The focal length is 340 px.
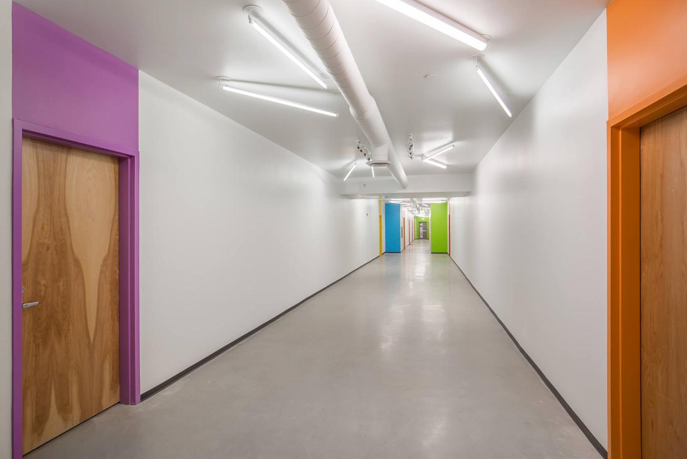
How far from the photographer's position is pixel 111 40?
2.48 metres

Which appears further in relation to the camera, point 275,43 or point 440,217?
point 440,217

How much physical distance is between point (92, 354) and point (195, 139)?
225 centimetres

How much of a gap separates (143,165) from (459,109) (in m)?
3.54

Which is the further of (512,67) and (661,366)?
(512,67)

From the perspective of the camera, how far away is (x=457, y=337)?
4.89 m

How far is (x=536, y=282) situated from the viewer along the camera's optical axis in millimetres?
3692

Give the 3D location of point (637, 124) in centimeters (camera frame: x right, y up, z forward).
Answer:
(175, 63, 209)

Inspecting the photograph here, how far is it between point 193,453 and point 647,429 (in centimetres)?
287

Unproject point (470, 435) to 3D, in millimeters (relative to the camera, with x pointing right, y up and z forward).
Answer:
(942, -1529, 2639)

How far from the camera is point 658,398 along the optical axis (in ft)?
6.72

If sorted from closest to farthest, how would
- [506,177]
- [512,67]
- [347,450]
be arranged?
[347,450] → [512,67] → [506,177]

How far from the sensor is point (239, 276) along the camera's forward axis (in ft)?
15.1

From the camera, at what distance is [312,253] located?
7.43m

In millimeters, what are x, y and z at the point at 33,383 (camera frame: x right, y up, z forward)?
(-2141, -1058, 2325)

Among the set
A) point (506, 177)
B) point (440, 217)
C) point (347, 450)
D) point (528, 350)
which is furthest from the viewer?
point (440, 217)

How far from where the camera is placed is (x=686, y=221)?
1.83m

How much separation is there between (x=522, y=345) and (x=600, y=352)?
208 cm

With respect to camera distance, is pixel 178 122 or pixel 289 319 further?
pixel 289 319

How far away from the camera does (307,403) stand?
3062mm

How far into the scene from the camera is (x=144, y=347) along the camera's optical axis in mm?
3093

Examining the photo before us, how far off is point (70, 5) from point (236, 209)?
2722 millimetres

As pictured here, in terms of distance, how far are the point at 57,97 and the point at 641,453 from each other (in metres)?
4.47
